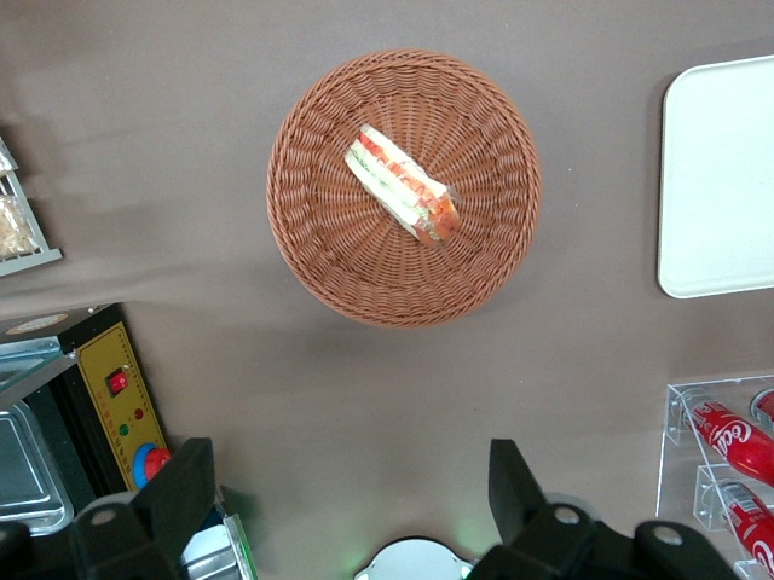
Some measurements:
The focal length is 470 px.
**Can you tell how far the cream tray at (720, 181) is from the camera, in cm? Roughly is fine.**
about 55 cm

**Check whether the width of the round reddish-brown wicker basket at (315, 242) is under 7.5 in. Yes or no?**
no

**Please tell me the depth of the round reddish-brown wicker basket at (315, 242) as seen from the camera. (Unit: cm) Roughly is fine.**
about 55 cm

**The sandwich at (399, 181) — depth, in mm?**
about 447 mm

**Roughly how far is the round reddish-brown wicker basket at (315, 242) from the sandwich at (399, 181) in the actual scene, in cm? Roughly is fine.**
about 15 cm

